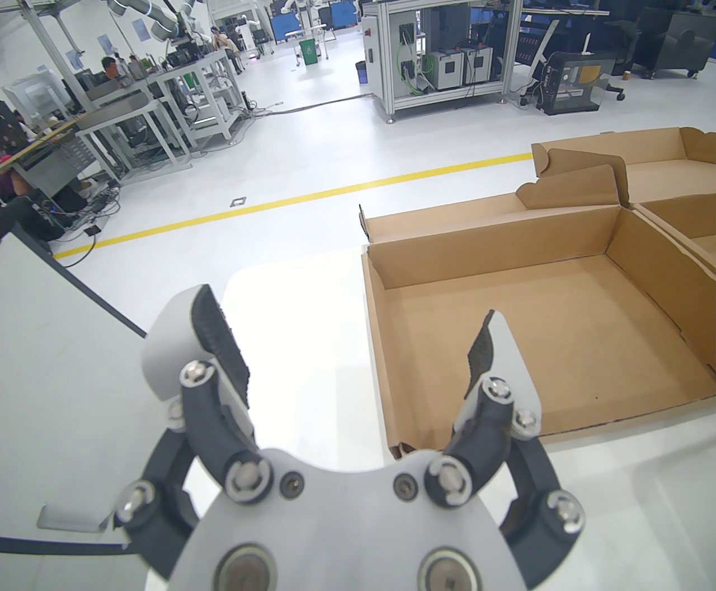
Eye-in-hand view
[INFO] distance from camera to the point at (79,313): 16.5 in
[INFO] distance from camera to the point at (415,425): 9.4 in
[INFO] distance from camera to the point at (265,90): 173.1 in
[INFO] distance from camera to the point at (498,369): 3.6 in
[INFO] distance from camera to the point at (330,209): 71.7 in
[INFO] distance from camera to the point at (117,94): 108.8 in
